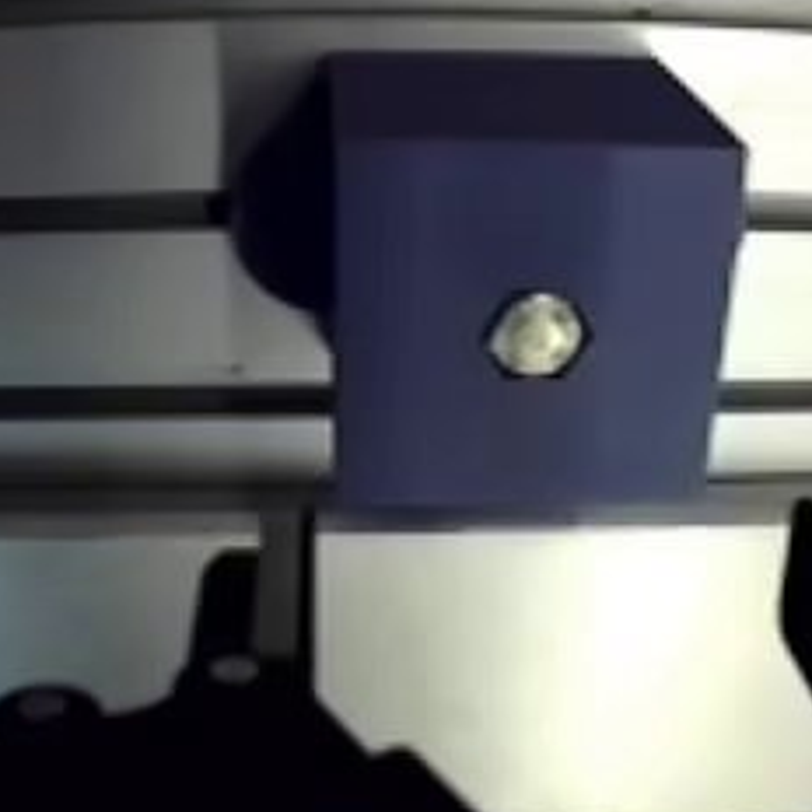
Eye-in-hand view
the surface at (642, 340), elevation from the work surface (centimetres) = 6.8
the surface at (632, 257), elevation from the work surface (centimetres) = 6.9
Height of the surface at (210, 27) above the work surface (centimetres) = 0.0
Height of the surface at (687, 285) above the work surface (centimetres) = 6.9
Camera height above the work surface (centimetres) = 29.5
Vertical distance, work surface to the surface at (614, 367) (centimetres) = 6.8
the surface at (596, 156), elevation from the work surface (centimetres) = 6.9
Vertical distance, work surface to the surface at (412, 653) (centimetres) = 0.0
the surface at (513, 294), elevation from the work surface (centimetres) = 6.8
